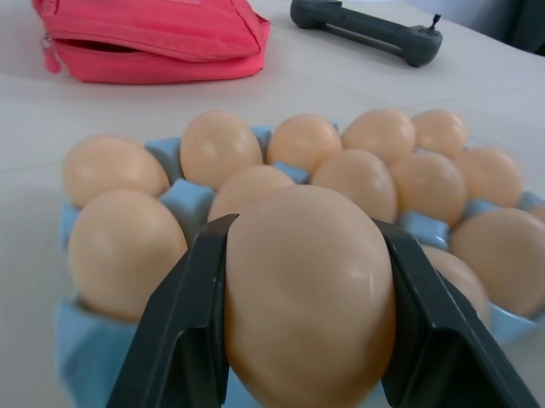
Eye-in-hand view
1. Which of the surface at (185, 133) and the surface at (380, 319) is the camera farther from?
The surface at (185, 133) is further away.
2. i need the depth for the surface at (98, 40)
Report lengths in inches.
Approximately 9.6 inches.
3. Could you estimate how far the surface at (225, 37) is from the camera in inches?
It's about 11.0 inches away.
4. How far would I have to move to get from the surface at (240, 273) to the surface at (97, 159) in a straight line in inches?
Roughly 3.9 inches in a straight line.
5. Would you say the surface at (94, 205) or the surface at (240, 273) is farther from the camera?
That would be the surface at (94, 205).
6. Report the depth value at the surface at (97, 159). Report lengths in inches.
I'd say 5.3 inches.
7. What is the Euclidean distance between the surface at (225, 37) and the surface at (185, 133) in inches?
Looks like 6.3 inches.
